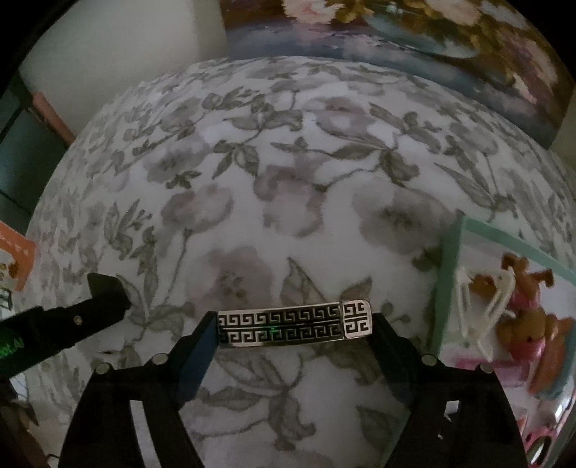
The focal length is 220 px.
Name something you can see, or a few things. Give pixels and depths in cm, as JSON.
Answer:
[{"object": "metal key-pattern bar", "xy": [294, 325], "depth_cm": 10.5}, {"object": "teal tray", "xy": [446, 284], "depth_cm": 10.0}]

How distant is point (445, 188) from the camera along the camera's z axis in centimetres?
13.6

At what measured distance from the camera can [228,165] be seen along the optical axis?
17.0 centimetres

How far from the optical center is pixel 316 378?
0.366 ft

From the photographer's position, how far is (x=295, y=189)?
0.15 m

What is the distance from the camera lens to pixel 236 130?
182mm

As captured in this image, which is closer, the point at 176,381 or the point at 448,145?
the point at 176,381

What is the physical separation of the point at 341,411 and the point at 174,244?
162mm

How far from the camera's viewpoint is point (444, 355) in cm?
10.1

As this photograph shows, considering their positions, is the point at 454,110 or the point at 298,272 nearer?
the point at 298,272

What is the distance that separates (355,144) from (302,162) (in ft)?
0.15

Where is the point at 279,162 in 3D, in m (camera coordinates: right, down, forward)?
(-0.009, -0.070, 0.162)

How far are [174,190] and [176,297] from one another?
0.312 ft

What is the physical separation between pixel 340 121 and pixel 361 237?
0.374 ft

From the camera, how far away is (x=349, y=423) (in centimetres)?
9.9

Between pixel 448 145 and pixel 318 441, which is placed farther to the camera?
pixel 448 145

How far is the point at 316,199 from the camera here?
14.7cm

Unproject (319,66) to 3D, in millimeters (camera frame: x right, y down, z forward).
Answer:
(38, -252, 218)
